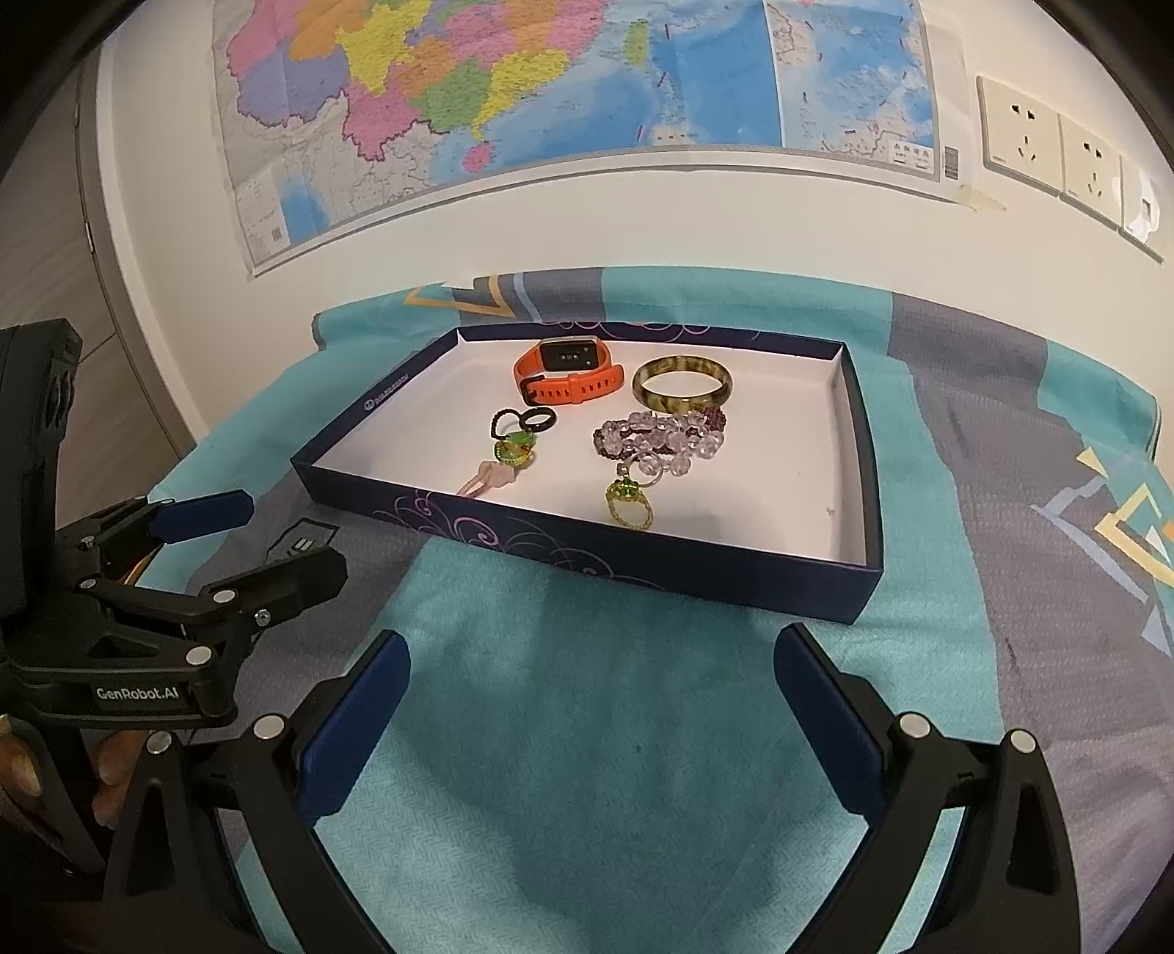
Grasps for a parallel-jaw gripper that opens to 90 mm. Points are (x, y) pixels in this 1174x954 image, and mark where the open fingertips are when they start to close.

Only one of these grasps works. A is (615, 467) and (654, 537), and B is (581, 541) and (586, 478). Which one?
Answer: A

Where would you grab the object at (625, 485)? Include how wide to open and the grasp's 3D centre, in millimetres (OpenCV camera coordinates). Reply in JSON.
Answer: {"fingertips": [[622, 475], [624, 538]], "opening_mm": 41, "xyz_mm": [15, -1, 200]}

